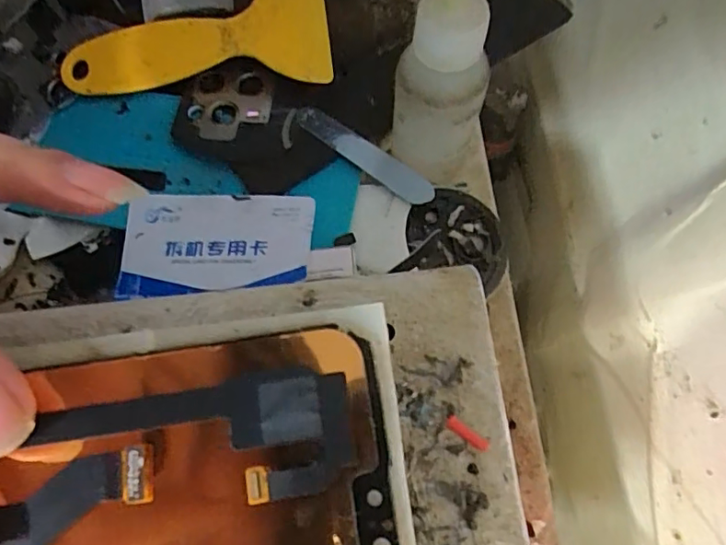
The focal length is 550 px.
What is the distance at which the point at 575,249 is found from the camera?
1.032 ft

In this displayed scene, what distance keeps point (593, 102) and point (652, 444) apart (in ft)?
0.57

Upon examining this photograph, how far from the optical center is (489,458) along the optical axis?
15.2 cm

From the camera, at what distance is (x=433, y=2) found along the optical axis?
0.618ft

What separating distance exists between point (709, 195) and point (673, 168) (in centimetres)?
3.1

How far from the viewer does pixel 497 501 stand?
5.83 inches

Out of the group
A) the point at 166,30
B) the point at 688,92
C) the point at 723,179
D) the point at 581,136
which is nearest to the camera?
the point at 723,179

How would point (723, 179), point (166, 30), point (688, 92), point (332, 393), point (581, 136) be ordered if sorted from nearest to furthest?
point (332, 393) < point (723, 179) < point (688, 92) < point (166, 30) < point (581, 136)

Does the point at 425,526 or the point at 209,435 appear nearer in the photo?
the point at 425,526

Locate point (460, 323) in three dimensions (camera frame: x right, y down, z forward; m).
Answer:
(0.029, 0.015, 0.165)

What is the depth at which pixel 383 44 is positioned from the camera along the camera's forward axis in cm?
28.0

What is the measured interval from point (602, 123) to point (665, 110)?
54 millimetres

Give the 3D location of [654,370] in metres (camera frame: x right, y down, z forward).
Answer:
(0.130, 0.044, 0.252)

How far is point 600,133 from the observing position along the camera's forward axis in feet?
0.94

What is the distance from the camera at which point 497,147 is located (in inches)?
14.97

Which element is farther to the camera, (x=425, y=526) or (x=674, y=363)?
(x=674, y=363)

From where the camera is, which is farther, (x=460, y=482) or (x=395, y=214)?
(x=395, y=214)

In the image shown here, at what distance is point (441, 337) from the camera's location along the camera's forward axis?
16.4 centimetres

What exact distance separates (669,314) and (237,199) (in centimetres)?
19.0

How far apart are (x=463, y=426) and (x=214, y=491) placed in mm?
126

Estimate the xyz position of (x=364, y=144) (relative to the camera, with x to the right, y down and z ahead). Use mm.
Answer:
(1, -58, 254)

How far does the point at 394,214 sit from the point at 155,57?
0.14 meters

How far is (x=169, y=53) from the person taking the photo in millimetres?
260
